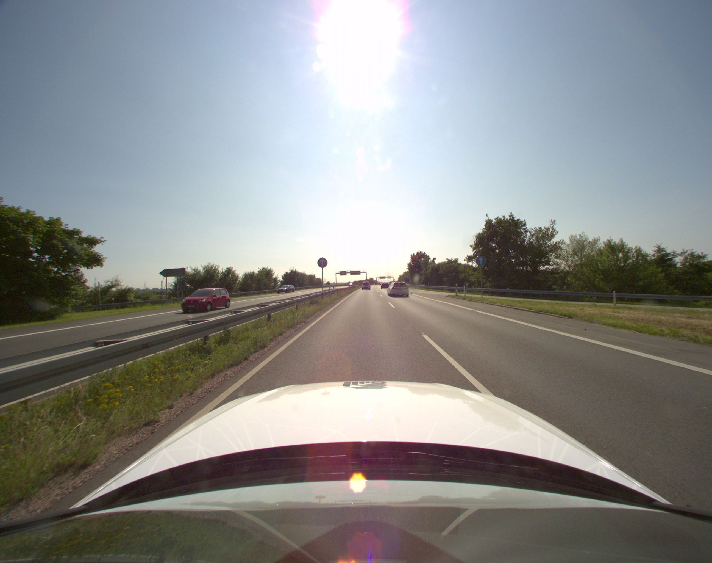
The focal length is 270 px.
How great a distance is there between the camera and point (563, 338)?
668 centimetres

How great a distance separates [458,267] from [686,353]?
38567mm

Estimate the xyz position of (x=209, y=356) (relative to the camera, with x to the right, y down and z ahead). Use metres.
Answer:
(-2.86, 1.43, 5.04)

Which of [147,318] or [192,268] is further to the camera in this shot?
[192,268]

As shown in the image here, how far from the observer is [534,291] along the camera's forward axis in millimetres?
26850

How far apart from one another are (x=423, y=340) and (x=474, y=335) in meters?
1.65

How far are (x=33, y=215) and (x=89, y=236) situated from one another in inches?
108

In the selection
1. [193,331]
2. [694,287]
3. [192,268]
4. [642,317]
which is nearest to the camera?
[193,331]

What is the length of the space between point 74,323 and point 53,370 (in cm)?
1428

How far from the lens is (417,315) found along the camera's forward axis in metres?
11.5

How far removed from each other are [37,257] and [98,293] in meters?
15.5

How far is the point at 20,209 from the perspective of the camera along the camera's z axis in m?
15.1

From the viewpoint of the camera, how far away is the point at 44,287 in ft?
49.4

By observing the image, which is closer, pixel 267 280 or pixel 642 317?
pixel 642 317

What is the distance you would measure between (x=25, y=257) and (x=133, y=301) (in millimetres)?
20698

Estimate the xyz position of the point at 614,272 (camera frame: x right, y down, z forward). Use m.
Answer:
(22.77, -0.62, 23.97)

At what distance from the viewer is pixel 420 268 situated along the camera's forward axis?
222 ft

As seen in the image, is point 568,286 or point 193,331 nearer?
point 193,331

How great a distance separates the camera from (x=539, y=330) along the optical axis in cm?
790

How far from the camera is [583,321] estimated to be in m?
9.50

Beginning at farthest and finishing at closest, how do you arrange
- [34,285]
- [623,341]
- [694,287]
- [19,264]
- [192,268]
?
[192,268], [694,287], [34,285], [19,264], [623,341]

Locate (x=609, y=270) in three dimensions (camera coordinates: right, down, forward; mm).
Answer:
(23188, -831, 24812)

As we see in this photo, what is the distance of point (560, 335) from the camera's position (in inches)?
276
